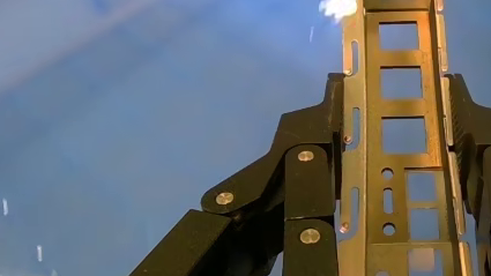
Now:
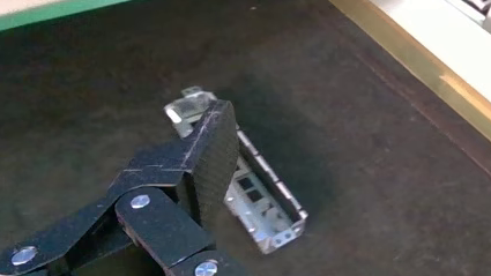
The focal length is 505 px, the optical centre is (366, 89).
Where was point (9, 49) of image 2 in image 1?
out of view
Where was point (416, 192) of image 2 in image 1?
out of view
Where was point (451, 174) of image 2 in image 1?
out of view
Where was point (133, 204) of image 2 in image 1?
on the gripper
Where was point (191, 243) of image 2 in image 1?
on the gripper
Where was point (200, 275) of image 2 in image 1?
on the gripper
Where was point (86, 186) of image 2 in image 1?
out of view
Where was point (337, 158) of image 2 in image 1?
out of view
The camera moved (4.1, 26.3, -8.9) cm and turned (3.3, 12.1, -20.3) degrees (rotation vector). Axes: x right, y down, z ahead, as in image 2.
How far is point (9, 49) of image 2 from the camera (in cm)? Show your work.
Same point in image 1: out of view, so can't triangulate
Depth ≈ 37.7 cm
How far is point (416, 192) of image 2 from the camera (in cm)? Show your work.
Same point in image 1: out of view, so can't triangulate
Depth ≈ 39.8 cm
